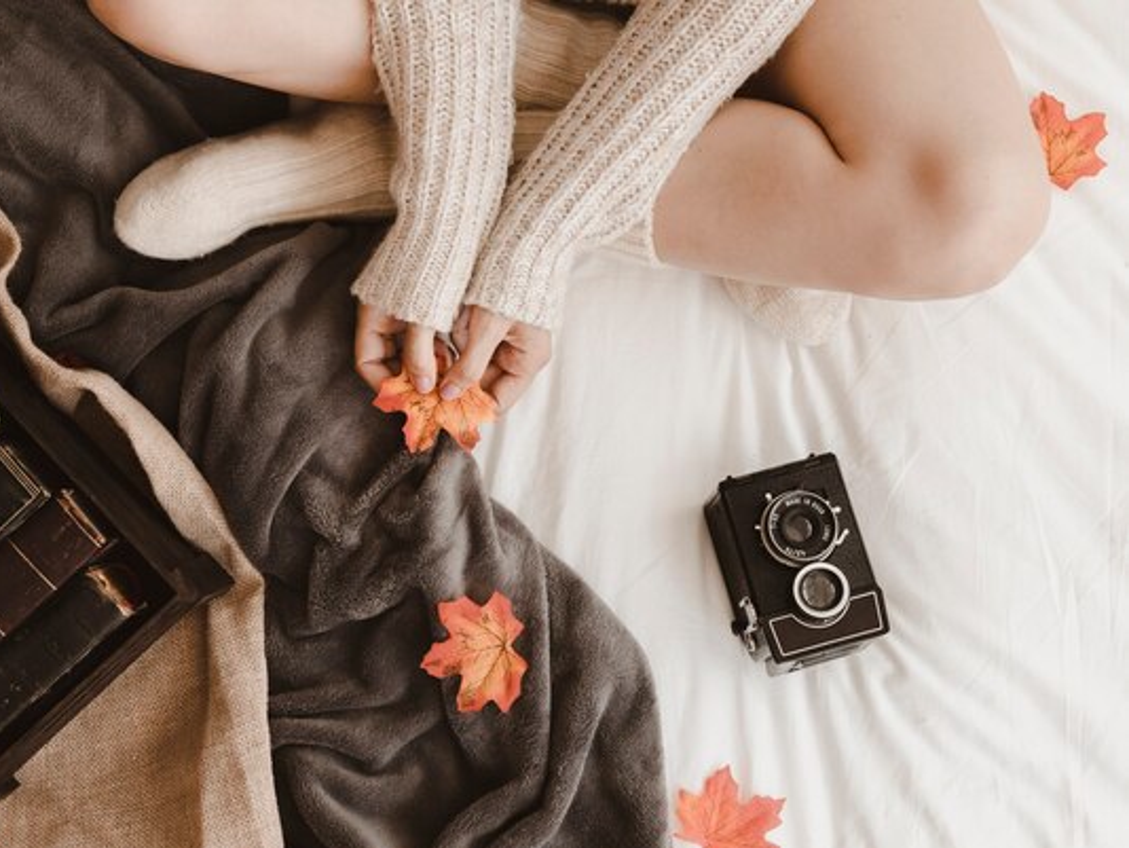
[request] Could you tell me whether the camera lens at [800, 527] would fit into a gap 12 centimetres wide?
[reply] yes
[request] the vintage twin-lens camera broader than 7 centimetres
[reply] yes
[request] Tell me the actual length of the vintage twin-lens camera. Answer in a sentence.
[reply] End to end, the vintage twin-lens camera spans about 13 centimetres.
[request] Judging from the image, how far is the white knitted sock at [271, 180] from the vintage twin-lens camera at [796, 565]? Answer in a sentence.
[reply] Measured point to point, the white knitted sock at [271, 180] and the vintage twin-lens camera at [796, 565] are 42 centimetres apart.
